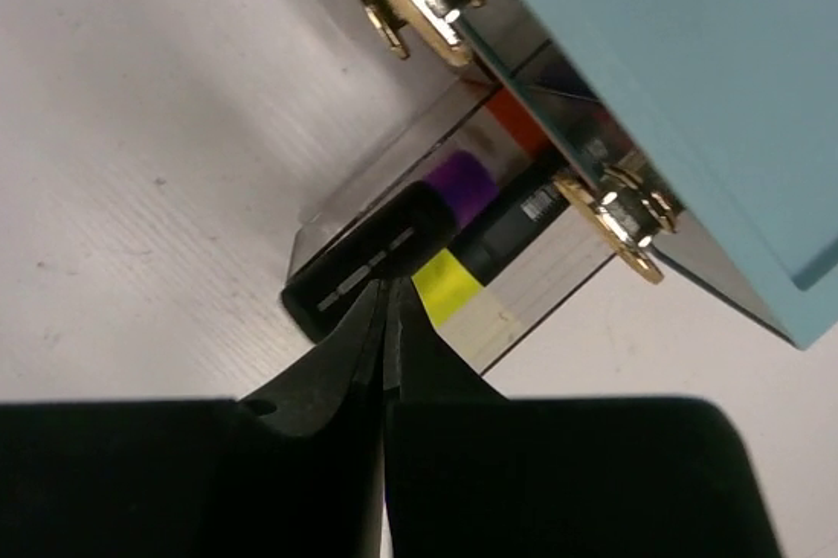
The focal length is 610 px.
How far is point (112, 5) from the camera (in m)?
0.234
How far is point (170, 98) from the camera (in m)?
0.246
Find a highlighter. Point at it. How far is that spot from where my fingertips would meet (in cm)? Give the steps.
Where the fingertips would meet: at (392, 293), depth ~ 14.9 cm
Highlighter: at (419, 221), depth ~ 20.8 cm
Forward = object depth - fingertip depth = 20.8 - 14.9 = 5.9 cm
Right of the fingertips ~ 0.7 cm
Down from the fingertips ~ -1.7 cm
Straight-line distance = sqrt(forward**2 + right**2 + down**2) = sqrt(5.9**2 + 0.7**2 + (-1.7)**2) = 6.2 cm
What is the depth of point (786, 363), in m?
0.326
